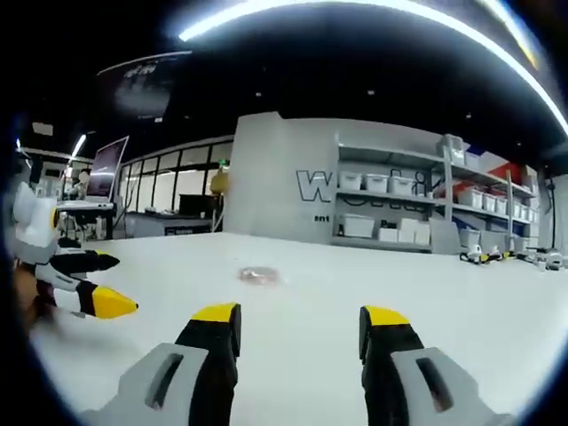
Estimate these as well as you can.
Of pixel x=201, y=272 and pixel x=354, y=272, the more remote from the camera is pixel x=354, y=272.
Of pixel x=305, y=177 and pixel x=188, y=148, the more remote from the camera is pixel x=188, y=148.
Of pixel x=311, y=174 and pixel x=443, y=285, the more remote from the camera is pixel x=311, y=174.
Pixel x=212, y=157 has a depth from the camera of 3.99 metres.
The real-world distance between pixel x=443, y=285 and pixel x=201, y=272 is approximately 0.61 metres.
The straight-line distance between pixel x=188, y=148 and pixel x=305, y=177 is 3.39 metres.
